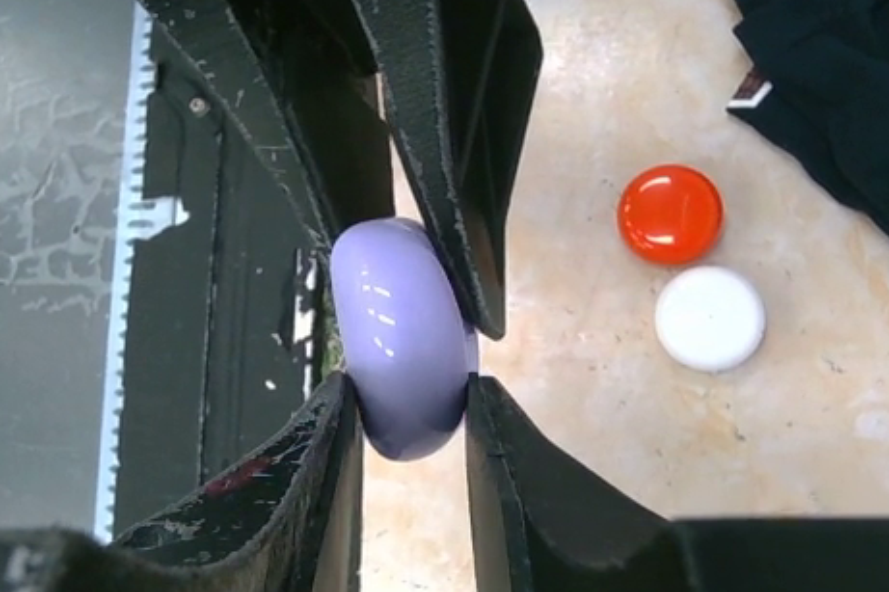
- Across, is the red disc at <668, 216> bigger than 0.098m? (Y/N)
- N
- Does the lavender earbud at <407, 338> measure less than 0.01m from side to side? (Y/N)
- N
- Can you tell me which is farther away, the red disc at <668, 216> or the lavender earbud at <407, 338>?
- Of the red disc at <668, 216> and the lavender earbud at <407, 338>, the one sitting further away is the red disc.
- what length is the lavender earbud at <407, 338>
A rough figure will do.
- The longest side of the lavender earbud at <407, 338> is approximately 0.04m.
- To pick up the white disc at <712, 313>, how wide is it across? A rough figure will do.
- A gripper closing on the white disc at <712, 313> needs an opening of about 0.05m.
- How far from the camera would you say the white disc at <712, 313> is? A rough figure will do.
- The distance between the camera and the white disc at <712, 313> comes out to 0.35m.
